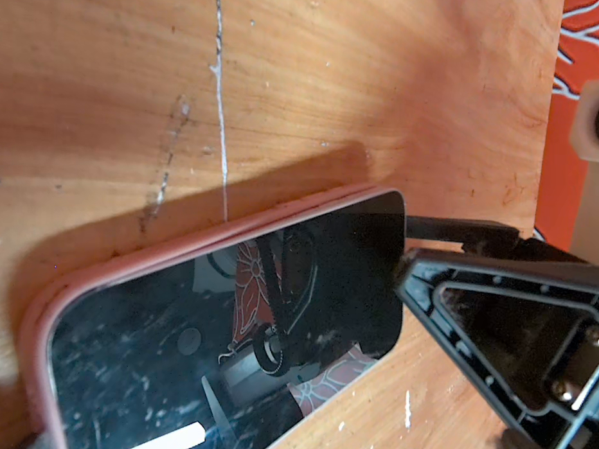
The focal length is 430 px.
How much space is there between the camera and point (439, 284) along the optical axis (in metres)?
0.158

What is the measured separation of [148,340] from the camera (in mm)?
108

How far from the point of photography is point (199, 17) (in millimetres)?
118

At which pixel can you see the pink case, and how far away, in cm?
(43, 344), 9.0 cm

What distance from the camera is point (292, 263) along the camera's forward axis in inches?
5.73

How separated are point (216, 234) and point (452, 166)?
0.721 feet

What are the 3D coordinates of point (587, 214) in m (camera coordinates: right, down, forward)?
(0.131, -0.005, 0.209)

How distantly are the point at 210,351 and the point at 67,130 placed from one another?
6.7 cm

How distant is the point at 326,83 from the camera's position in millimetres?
171

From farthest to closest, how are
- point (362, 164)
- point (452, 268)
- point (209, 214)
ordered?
1. point (362, 164)
2. point (452, 268)
3. point (209, 214)

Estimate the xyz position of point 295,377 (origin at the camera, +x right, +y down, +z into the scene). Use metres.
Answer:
(-0.002, 0.049, 0.152)

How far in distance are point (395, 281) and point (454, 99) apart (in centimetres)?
17.5

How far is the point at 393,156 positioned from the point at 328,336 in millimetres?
105

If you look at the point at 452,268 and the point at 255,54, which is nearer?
the point at 255,54

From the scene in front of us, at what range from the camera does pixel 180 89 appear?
0.116 metres

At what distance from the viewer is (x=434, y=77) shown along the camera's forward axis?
0.847 ft

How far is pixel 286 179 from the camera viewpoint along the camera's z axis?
0.525ft

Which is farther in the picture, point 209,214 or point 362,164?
point 362,164
